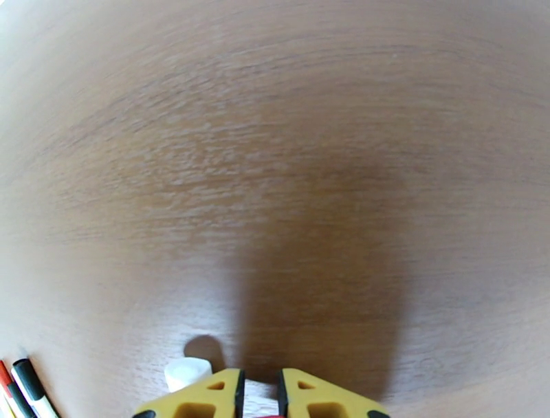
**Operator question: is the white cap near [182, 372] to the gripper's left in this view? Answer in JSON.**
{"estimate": true}

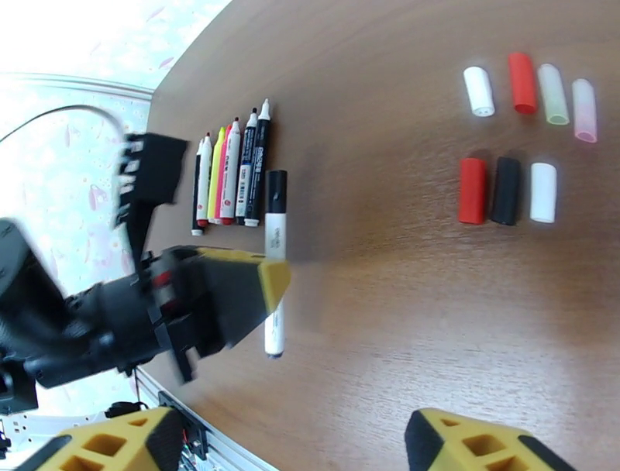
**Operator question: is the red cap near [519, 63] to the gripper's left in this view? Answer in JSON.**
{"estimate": false}

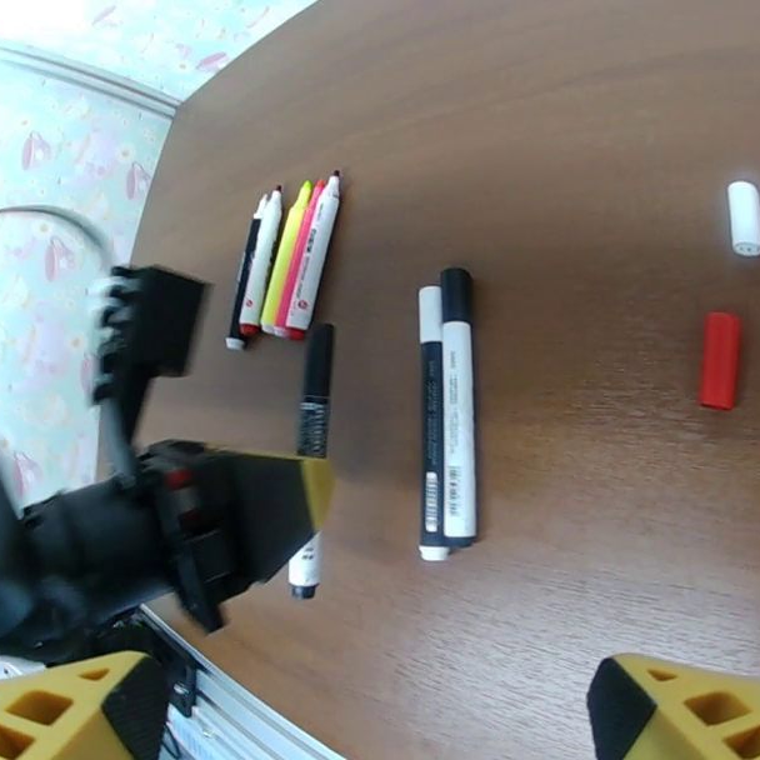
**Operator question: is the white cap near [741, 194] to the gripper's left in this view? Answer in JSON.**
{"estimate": false}

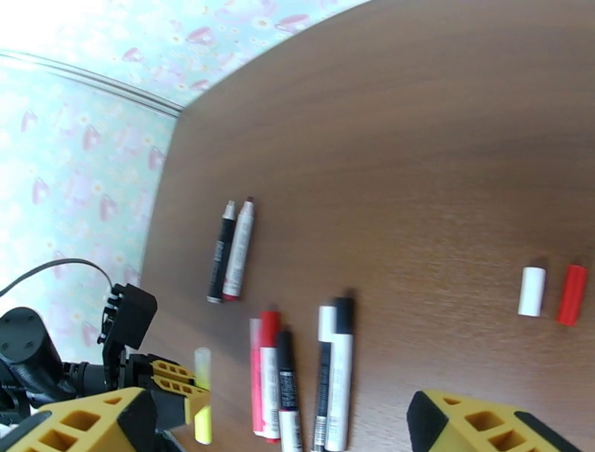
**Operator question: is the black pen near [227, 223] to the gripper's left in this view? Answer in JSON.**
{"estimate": true}

